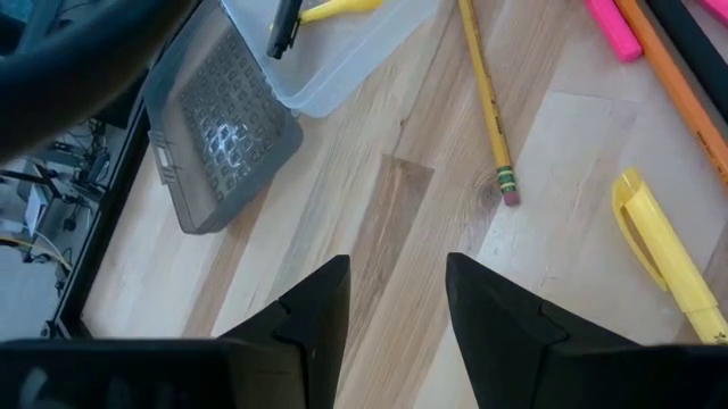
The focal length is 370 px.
how should u move the fingers to reach the yellow pencil (side, height, depth)
Answer:
The fingertips need to go 6.3 centimetres right, 0.4 centimetres up and 9.1 centimetres forward.
gripper pushed 5 centimetres where it points... still short of the yellow pen seen at (668, 263)? Return a boolean.
Answer:
false
To get my fingers lined up with the yellow pen seen at (668, 263), which way and how far do I move sideways?
Answer:
Something like 11.3 centimetres right.
